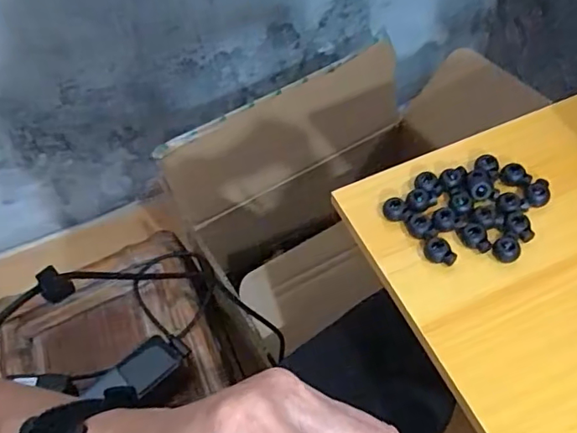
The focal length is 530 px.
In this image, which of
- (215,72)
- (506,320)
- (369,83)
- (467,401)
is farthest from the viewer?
(215,72)

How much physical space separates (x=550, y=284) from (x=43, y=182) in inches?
36.11

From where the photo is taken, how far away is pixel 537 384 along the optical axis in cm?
30.4

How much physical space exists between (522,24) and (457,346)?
3.060ft

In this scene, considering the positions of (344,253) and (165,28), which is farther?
(165,28)

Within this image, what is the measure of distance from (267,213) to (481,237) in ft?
1.745

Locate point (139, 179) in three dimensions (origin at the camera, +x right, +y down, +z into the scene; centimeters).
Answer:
(-29.7, -7.4, 105.9)

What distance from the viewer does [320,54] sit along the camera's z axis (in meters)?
1.003

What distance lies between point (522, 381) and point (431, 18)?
0.879 m

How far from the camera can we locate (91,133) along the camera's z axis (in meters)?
0.963

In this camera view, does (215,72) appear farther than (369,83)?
Yes

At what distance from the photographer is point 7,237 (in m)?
1.048

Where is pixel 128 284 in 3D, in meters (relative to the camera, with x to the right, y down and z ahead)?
(-0.212, 0.090, 0.704)

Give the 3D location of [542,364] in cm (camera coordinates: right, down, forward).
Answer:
(15.2, 8.9, 31.1)

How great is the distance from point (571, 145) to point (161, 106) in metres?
0.735

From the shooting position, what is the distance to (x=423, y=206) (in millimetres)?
385

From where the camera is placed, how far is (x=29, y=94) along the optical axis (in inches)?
34.74

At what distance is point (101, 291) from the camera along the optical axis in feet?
2.309

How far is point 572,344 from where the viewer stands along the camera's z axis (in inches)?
12.44

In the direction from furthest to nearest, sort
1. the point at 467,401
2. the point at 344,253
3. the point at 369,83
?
the point at 369,83 > the point at 344,253 > the point at 467,401

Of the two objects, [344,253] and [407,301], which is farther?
[344,253]

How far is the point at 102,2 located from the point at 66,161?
11.91 inches

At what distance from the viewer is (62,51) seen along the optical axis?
862mm
